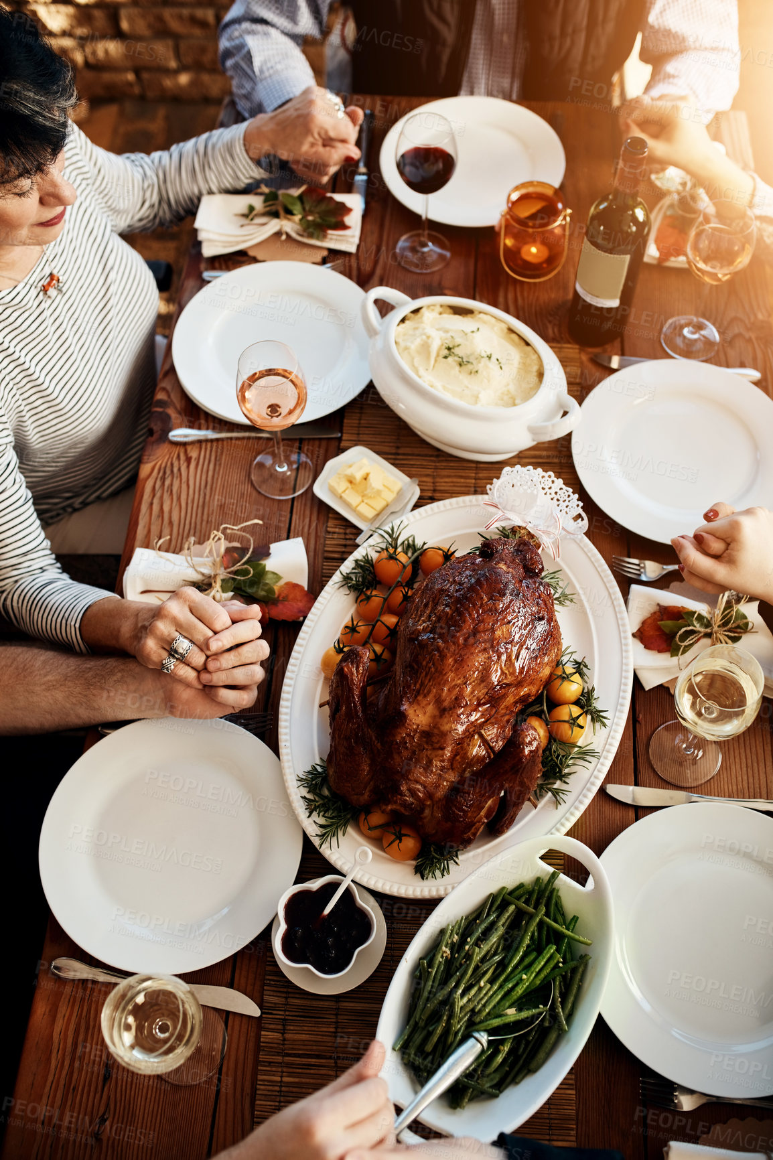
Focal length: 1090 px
lens-to-empty white plate at x=169, y=844 distance: 119.2 centimetres
camera-to-green bean dish at x=497, y=988 distance: 105.2 centimetres
sensor-to-point at x=420, y=852 distance: 115.5 centimetres
the roasted turkey depth: 114.5 centimetres
